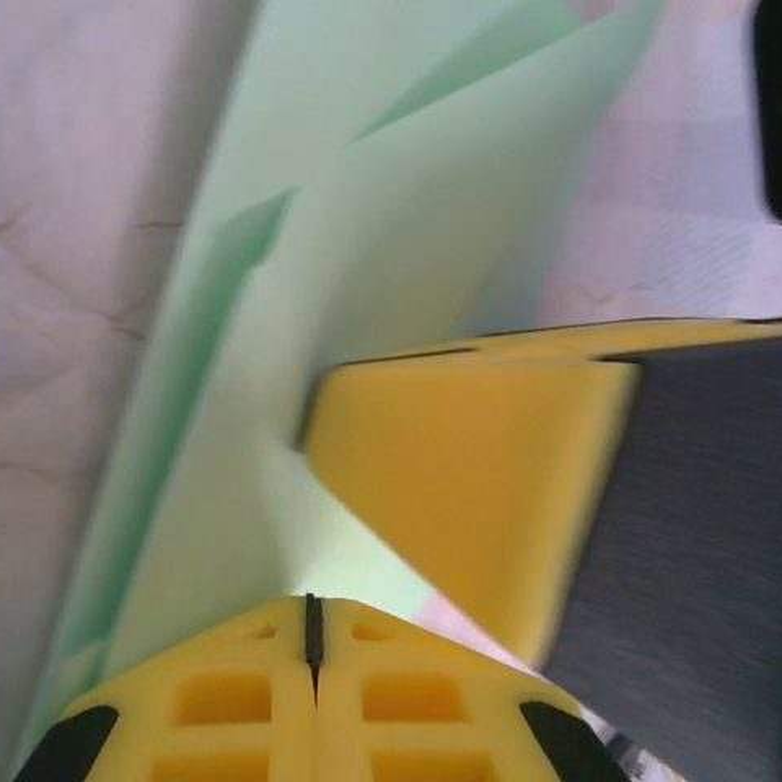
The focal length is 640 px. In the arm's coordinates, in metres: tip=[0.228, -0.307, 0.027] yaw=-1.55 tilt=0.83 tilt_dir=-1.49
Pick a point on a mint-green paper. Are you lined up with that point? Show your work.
Mint-green paper: at (401, 139)
Spot straight below the gripper: (269, 604)
Error right in the image: about 0.025 m
Error up in the image: about 0.066 m
Image right, in the arm's axes = (cos(yaw), sin(yaw)) = (cos(-1.55), sin(-1.55)) = (0.021, -1.000)
Image up, in the arm's axes = (-sin(yaw), cos(yaw)) = (1.000, 0.021)
Move = error right * image right + error up * image up = 0.025 * (0.021, -1.000) + 0.066 * (1.000, 0.021) = (0.067, -0.024) m
Target = tip + move = (0.228, -0.307) + (0.067, -0.024) = (0.295, -0.331) m
Distance to move = sqrt(0.067^2 + (-0.024)^2) = 0.071 m
Lined up (within 0.02 m)? 0.071 >= 0.02, so no
